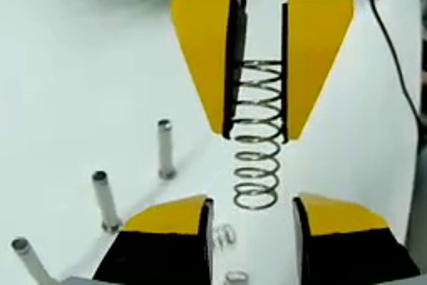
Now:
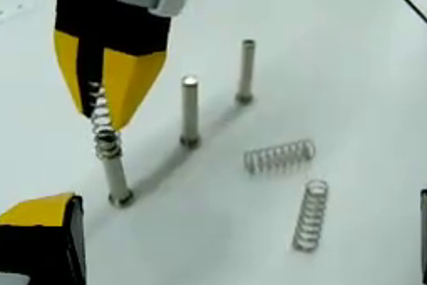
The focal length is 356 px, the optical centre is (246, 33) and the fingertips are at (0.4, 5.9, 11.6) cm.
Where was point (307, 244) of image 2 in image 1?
out of view
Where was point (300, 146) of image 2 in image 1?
[221, 229]
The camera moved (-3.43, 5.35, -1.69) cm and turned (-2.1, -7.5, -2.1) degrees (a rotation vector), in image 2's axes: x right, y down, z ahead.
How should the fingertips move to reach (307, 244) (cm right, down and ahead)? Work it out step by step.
In image 1: out of view, so can't triangulate
Depth by eye ≈ 18.7 cm
Right of the camera ≈ 3.7 cm
Down from the camera ≈ 12.8 cm
Offset = (right, down, depth) - fingertips = (3.7, 12.8, 18.7) - (0.4, 5.9, 11.6) = (3.3, 6.9, 7.1) cm
Between the fingers? no
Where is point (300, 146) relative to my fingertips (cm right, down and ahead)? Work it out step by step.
In image 1: (221, 229)
Lens distortion: too large to triangulate
Depth by eye ≈ 26.8 cm
Right of the camera ≈ 4.3 cm
Down from the camera ≈ 8.9 cm
Offset = (right, down, depth) - fingertips = (4.3, 8.9, 26.8) - (0.4, 5.9, 11.6) = (3.9, 3.0, 15.2) cm
Between the fingers? no
